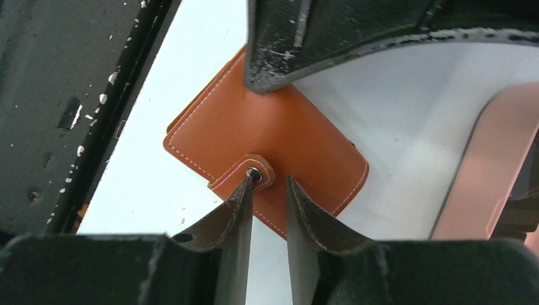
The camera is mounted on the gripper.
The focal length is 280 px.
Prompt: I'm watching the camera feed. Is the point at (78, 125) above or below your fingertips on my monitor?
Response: above

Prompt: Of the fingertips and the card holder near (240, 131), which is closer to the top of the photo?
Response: the card holder near (240, 131)

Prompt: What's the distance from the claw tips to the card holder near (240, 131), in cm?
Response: ~3.2 centimeters

